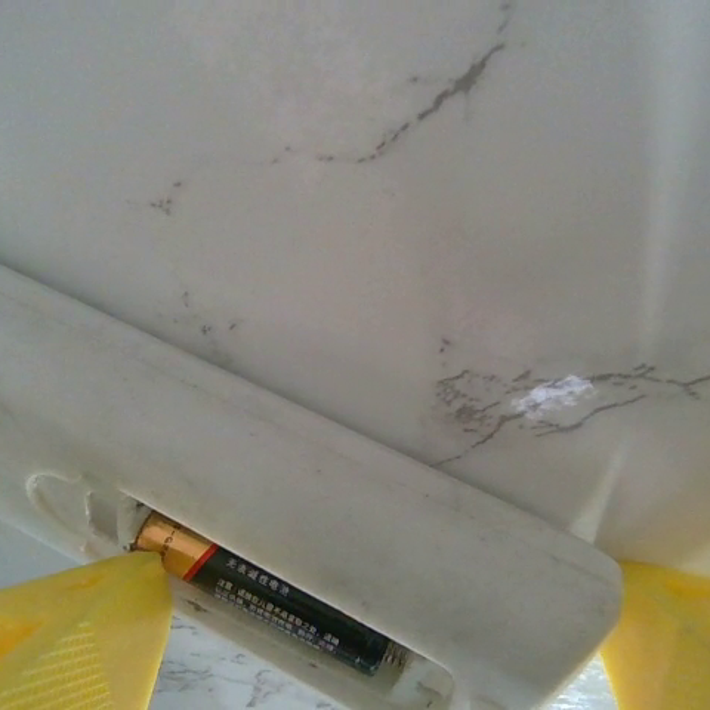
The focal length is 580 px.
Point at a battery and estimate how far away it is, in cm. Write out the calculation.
Location: (193, 558)
Endpoints: (141, 531), (388, 662)
Span in pixels = √((388 - 141)² + (662 - 531)²) = 280 px
Real span ≈ 4.2 cm
Depth = focal length · real span / span in pixels = 580 · 4.2 / 280 = 8.7 cm
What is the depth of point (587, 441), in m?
0.076
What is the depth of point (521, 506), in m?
0.086
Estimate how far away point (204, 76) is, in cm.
6.6
